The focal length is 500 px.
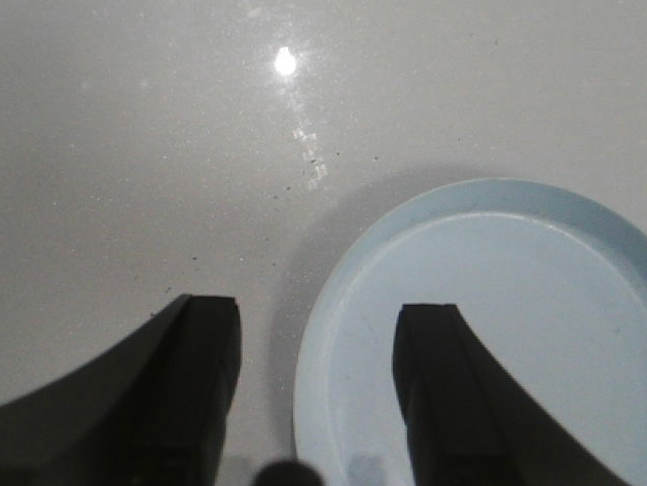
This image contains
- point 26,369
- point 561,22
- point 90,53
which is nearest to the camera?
point 26,369

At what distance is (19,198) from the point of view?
0.736ft

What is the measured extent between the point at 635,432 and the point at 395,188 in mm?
152

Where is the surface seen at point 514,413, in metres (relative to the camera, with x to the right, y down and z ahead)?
(0.030, 0.027, 0.081)

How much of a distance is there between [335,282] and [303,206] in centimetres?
3.8

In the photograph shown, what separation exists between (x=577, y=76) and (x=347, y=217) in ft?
0.461

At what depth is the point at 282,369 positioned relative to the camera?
0.728ft

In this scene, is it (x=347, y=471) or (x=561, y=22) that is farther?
(x=561, y=22)

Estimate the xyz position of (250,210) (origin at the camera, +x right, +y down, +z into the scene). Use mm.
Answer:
(-34, -15, 231)

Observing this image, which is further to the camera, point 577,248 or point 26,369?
point 577,248

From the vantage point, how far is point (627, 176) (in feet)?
0.816

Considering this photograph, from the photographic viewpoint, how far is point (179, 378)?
0.296 feet

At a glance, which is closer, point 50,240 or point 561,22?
point 50,240

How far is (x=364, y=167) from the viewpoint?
0.239 m

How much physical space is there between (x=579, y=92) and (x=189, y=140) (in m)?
0.195

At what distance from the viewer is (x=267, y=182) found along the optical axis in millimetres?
234

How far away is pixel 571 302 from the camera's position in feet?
0.777

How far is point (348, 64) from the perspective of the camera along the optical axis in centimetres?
24.6

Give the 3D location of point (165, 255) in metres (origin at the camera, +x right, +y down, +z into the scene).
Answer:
(-0.070, 0.006, 0.225)

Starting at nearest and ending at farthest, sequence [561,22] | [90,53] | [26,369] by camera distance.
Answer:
1. [26,369]
2. [90,53]
3. [561,22]

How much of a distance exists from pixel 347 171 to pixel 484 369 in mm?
157

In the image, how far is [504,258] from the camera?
237 millimetres

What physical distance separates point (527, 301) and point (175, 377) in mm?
188
